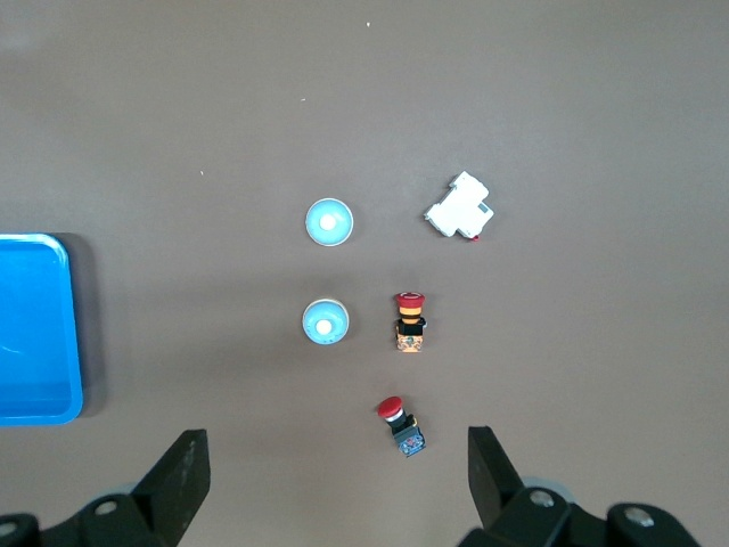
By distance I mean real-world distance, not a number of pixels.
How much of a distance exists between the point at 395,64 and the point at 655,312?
496 millimetres

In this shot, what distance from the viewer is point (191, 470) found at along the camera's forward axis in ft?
0.442

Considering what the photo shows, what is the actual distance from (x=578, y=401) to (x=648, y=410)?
10.5 centimetres

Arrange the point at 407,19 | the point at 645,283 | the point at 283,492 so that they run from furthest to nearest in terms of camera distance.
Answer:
the point at 283,492 > the point at 645,283 > the point at 407,19

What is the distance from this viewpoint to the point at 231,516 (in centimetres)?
65.5

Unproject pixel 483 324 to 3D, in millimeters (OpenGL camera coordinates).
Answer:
(163, -68, -618)

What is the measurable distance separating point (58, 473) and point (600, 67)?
0.953 m

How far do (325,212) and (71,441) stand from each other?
50.4cm

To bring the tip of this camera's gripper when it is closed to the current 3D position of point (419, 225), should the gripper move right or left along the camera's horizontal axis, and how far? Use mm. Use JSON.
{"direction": "right", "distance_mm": 82}

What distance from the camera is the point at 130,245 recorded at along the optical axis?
1.978 feet

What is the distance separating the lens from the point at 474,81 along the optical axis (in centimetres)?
57.6

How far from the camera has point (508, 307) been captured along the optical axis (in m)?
0.615

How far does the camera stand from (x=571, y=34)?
0.569 meters

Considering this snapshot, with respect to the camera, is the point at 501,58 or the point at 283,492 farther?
the point at 283,492

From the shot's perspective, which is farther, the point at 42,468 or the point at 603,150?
the point at 42,468

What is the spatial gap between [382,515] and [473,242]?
1.396 ft

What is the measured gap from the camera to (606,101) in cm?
57.9

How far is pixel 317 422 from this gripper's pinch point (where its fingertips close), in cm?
49.9

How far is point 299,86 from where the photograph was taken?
0.577m

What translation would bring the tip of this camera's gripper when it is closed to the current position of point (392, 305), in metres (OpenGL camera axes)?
(0.046, 0.017, -0.451)

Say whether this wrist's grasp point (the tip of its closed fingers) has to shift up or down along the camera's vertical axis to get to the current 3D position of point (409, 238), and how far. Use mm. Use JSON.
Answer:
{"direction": "up", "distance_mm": 110}

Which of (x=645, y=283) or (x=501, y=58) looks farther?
(x=645, y=283)

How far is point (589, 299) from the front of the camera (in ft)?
2.012

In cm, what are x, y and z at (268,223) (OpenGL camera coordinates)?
(-13.5, 7.0, -60.0)

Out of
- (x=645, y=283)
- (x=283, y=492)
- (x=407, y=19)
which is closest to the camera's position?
(x=407, y=19)

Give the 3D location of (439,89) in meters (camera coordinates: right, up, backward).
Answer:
(0.095, 0.244, -0.578)

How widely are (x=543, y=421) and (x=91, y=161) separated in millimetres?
727
